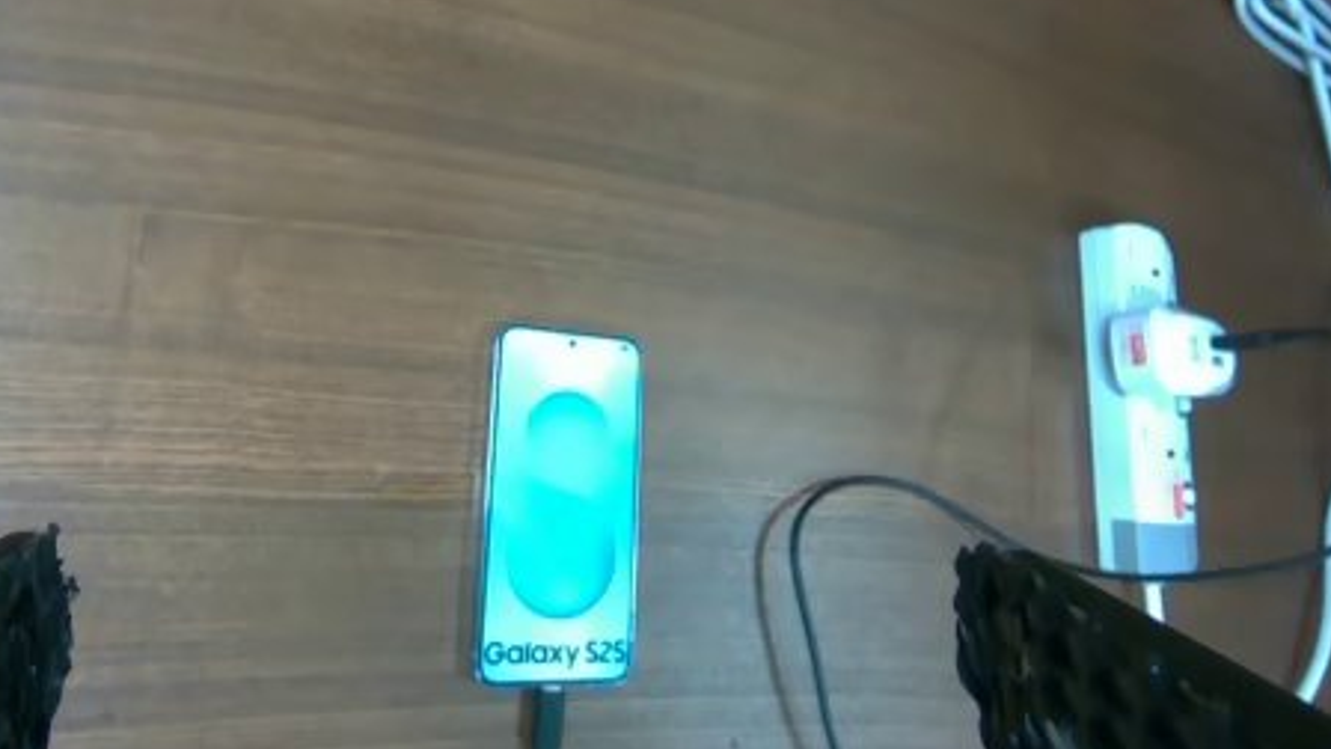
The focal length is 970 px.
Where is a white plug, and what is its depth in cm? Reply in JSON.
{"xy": [1169, 364], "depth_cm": 52.2}
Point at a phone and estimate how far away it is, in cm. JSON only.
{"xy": [554, 625], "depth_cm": 39.5}
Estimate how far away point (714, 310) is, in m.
0.468
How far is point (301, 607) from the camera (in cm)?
36.5
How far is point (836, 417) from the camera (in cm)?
48.6
